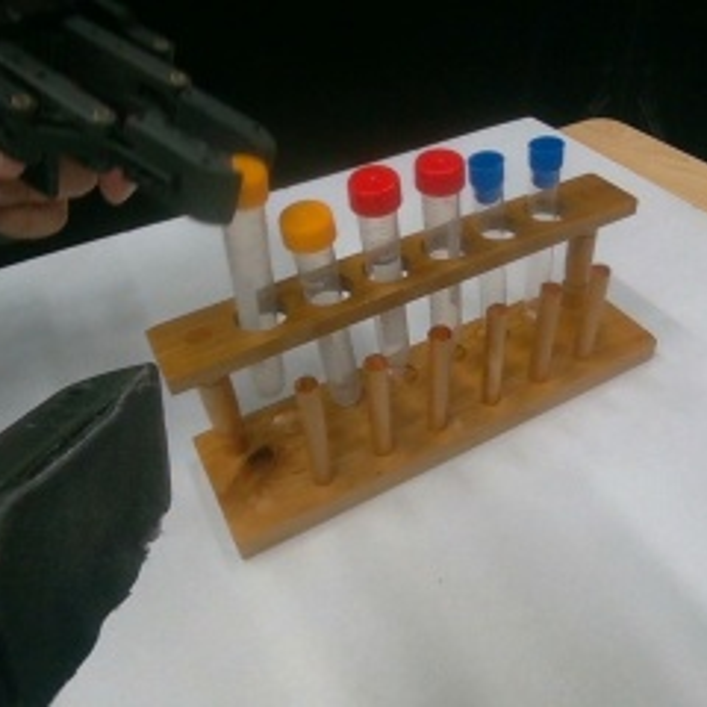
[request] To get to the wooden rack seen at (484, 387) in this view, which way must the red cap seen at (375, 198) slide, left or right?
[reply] Right
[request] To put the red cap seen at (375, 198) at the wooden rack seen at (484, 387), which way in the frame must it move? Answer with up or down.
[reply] Down
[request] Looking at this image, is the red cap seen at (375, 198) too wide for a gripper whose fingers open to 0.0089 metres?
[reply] Yes
